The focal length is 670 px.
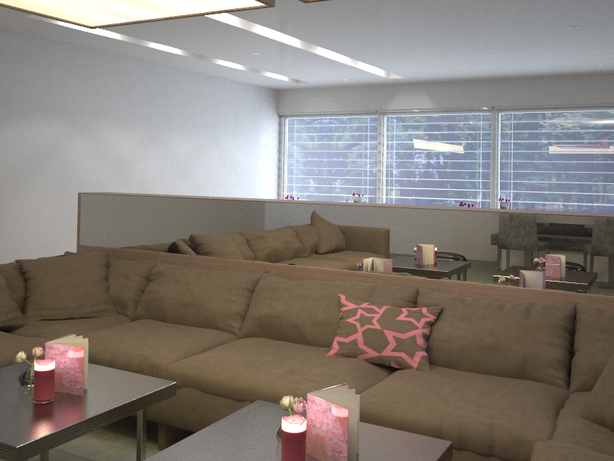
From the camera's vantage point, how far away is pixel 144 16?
3152mm

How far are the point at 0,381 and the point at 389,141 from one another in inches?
323

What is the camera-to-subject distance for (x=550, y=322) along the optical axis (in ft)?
8.53

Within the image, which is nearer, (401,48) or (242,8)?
(242,8)

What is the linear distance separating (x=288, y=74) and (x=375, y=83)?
1.51 m

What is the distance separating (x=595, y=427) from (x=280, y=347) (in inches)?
52.3

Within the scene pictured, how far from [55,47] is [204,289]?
4799 mm

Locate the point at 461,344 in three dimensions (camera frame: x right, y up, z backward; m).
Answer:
(0.60, -0.44, -2.68)

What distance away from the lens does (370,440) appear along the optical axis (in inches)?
77.4

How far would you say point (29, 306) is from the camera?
3.41 m

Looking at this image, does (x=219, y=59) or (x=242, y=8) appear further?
(x=219, y=59)

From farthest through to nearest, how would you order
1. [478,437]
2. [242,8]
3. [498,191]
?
[498,191] → [242,8] → [478,437]

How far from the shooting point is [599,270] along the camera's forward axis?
2.75m

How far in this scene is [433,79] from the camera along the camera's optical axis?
9.29 metres

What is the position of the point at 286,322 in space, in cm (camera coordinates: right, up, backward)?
(-9, -41, -304)

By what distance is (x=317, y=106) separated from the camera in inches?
416

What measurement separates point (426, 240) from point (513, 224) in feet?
1.32

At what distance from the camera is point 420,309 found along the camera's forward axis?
2783 millimetres

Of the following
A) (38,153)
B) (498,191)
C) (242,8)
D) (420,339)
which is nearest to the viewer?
(420,339)

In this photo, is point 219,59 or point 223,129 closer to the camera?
point 219,59

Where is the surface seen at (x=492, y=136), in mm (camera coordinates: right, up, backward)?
(2624, 1322, -9354)

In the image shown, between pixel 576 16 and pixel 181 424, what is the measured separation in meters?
4.59

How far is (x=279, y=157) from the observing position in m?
11.1
